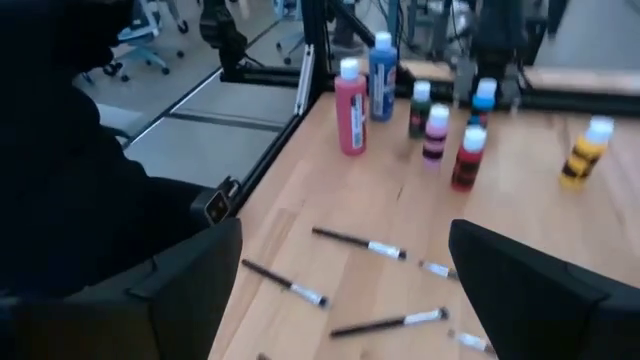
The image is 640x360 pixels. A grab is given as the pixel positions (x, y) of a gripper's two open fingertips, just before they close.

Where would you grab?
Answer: [[419, 126], [453, 130]]

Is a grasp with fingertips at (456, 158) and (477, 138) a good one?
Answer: Yes

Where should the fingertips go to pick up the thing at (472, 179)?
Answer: [[452, 146], [490, 154]]

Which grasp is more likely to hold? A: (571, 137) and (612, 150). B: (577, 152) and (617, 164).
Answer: A

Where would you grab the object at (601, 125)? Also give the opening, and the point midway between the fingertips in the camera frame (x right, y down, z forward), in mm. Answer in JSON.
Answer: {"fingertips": [[569, 138], [614, 151]], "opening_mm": 51, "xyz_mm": [375, -46, 442]}

